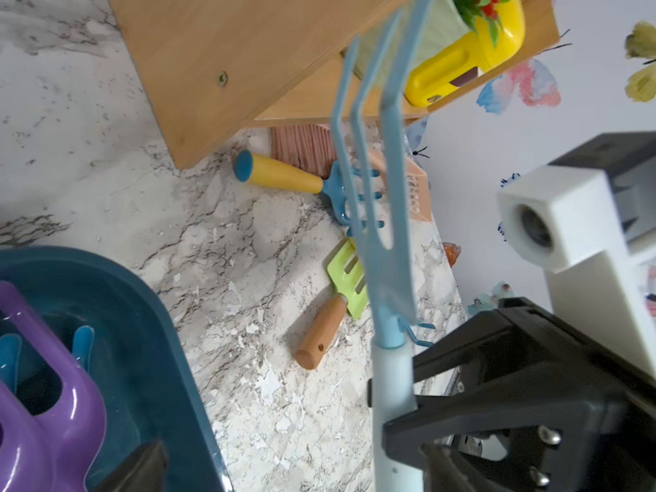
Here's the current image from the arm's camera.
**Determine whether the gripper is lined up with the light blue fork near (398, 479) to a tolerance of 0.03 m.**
no

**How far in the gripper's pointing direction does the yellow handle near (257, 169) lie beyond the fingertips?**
roughly 22.2 cm

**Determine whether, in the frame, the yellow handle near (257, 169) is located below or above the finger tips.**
above

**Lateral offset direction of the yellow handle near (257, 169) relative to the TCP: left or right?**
left

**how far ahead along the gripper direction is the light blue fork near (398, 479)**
roughly 2.2 cm

